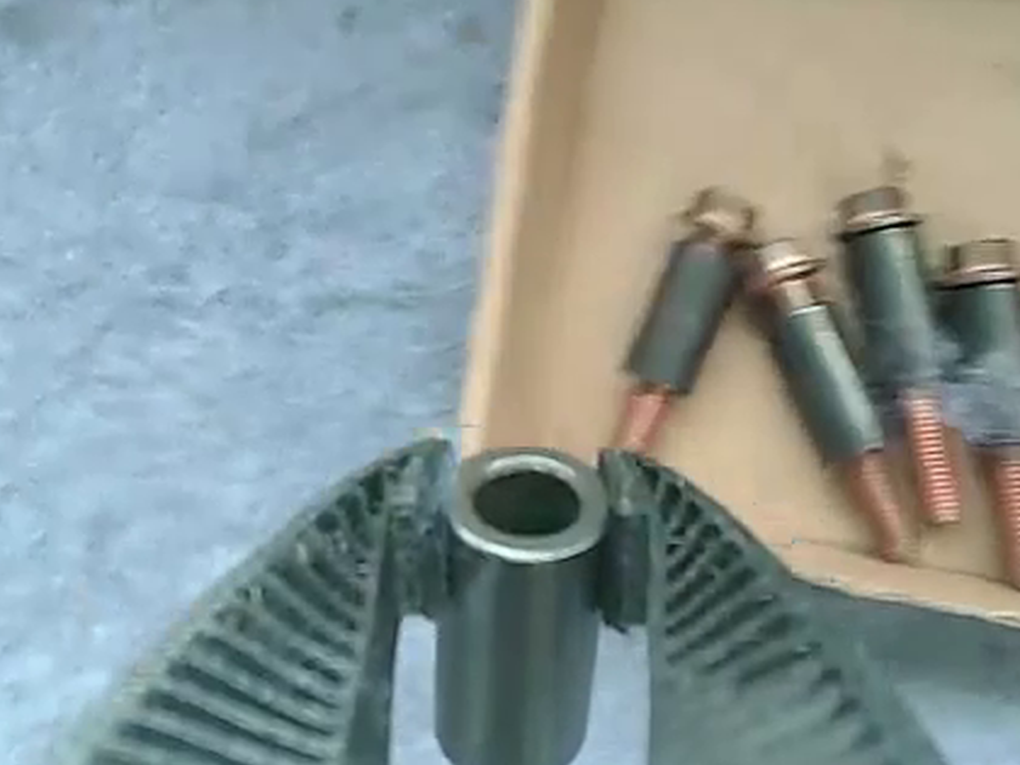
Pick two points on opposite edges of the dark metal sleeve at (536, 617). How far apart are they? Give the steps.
Actual size ≈ 1.7 cm
Edge pixels: (441, 611), (598, 622)
Apparent size = √((598 − 441)² + (622 − 611)²) = 157 px
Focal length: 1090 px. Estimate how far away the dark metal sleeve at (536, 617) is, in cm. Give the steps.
Distance from the camera = focal length × actual size / apparent size = 1090 × 1.7 / 157 = 11.8 cm
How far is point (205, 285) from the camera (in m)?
0.295
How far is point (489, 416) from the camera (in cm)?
23.6
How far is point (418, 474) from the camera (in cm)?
12.1
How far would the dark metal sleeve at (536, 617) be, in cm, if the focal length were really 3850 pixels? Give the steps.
Distance from the camera = focal length × actual size / apparent size = 3850 × 1.7 / 157 = 41.7 cm
